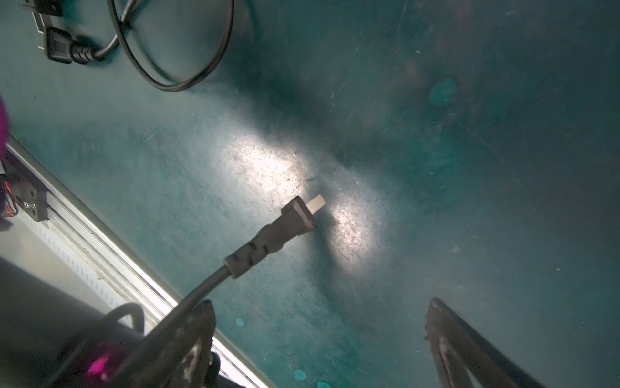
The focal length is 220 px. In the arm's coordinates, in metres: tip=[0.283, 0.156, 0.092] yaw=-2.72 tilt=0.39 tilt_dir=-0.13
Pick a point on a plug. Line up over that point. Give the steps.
Plug: at (65, 50)
Spot straight below the gripper: (353, 230)
Error right in the picture ≈ -0.280 m
Error up in the picture ≈ 0.139 m
Picture right, in the arm's axes = (cos(yaw), sin(yaw)) = (cos(-2.72), sin(-2.72)) = (-0.912, -0.409)
Picture up, in the arm's axes = (-sin(yaw), cos(yaw)) = (0.409, -0.912)
Move = error right × picture right + error up × picture up = -0.280 × (-0.912, -0.409) + 0.139 × (0.409, -0.912) = (0.312, -0.012) m
New position = tip + move = (0.283, 0.156) + (0.312, -0.012) = (0.595, 0.144) m
Length of the move = √(0.312² + (-0.012)²) = 0.312 m
Lined up before the move (within 0.02 m)? 0.312 ≥ 0.02, so no
